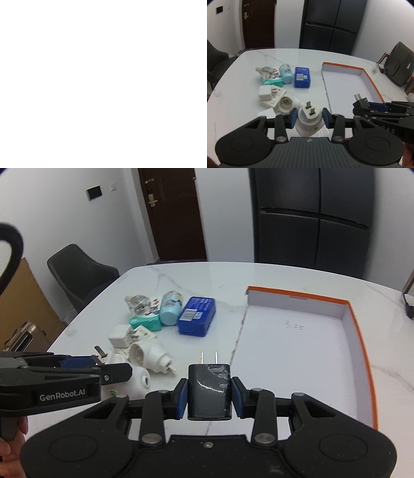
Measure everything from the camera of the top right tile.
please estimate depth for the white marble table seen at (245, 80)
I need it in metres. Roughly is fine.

0.34 metres

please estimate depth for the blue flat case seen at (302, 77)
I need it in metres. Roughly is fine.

0.35 metres

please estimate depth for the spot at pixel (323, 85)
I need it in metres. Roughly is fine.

0.38 metres

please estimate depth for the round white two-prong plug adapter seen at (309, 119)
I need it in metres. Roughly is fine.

0.13 metres

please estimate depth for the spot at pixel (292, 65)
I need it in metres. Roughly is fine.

0.46 metres

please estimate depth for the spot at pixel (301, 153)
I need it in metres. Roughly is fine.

0.05 metres

